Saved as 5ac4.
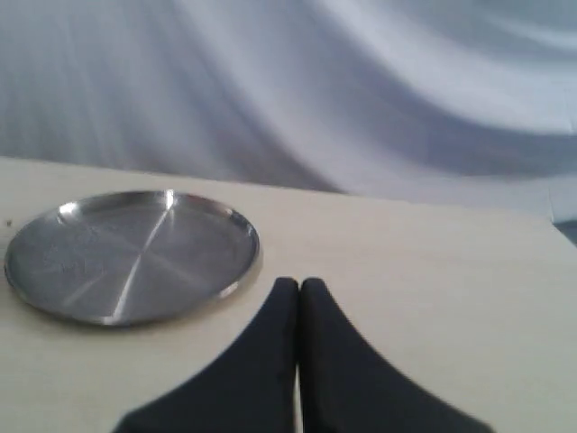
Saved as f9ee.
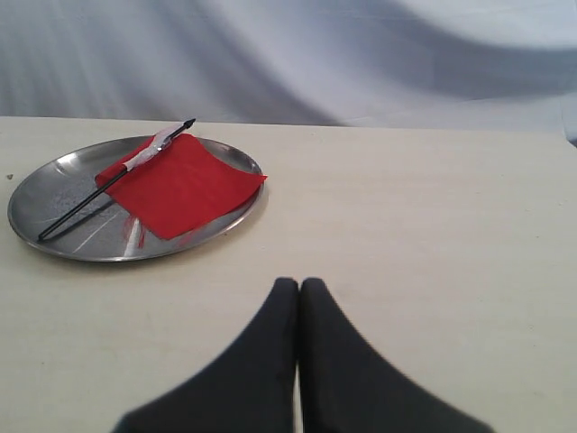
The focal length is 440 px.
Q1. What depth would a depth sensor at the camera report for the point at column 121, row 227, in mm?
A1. The camera sees the point at column 121, row 227 at a depth of 445 mm.

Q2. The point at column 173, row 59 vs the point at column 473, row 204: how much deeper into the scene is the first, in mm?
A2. Subtracting the depth of the point at column 473, row 204 from that of the point at column 173, row 59 gives 566 mm.

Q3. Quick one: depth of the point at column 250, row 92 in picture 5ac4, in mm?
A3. The depth of the point at column 250, row 92 in picture 5ac4 is 1093 mm.

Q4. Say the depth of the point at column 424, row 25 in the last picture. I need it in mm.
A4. Judging by eye, the point at column 424, row 25 in the last picture is 1021 mm from the camera.

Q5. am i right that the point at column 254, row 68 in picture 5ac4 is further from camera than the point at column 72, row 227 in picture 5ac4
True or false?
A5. True.

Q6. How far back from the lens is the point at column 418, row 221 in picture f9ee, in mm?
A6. Relative to the camera, the point at column 418, row 221 in picture f9ee sits at a depth of 473 mm.

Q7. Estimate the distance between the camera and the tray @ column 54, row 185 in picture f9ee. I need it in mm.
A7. Along the camera's viewing axis, the tray @ column 54, row 185 in picture f9ee is 503 mm out.

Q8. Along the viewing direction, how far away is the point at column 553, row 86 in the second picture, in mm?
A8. The camera depth at the point at column 553, row 86 in the second picture is 1011 mm.

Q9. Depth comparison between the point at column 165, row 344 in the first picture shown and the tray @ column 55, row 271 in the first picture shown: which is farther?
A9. For the point at column 165, row 344 in the first picture shown versus the tray @ column 55, row 271 in the first picture shown, the deeper object is the tray @ column 55, row 271 in the first picture shown.

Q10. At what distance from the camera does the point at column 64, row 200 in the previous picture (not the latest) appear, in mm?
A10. The camera is separated from the point at column 64, row 200 in the previous picture (not the latest) by 605 mm.

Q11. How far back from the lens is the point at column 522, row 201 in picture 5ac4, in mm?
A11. The estimated depth of the point at column 522, row 201 in picture 5ac4 from the camera is 1103 mm.

